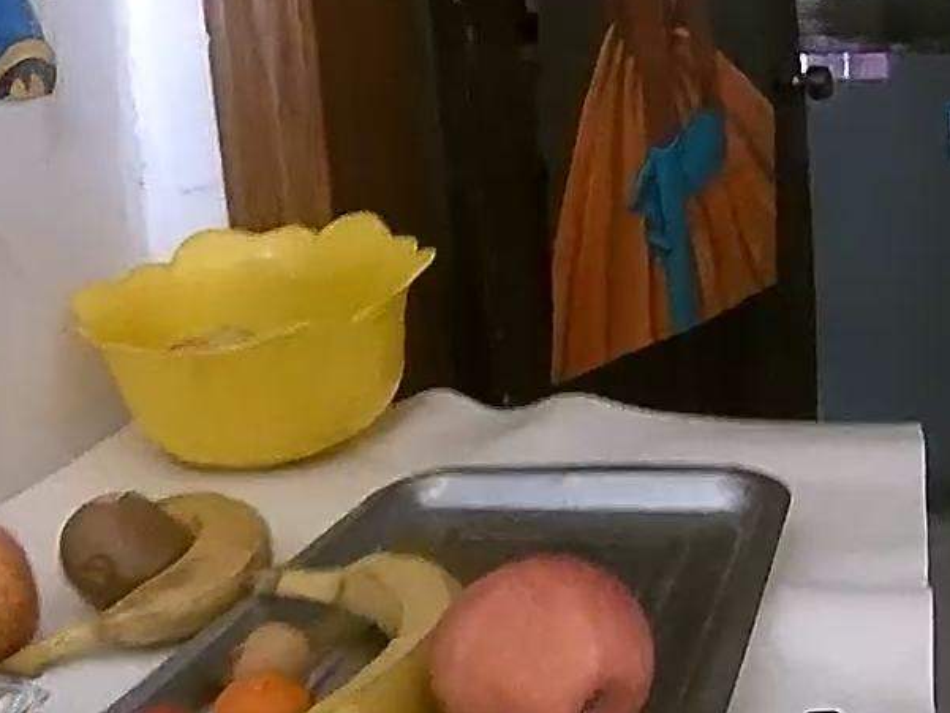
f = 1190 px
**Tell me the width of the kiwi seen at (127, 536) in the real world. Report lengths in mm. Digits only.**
52

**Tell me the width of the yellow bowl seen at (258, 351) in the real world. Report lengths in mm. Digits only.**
166

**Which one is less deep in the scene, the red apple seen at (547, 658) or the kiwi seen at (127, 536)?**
red apple

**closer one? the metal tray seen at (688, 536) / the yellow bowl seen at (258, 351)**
metal tray

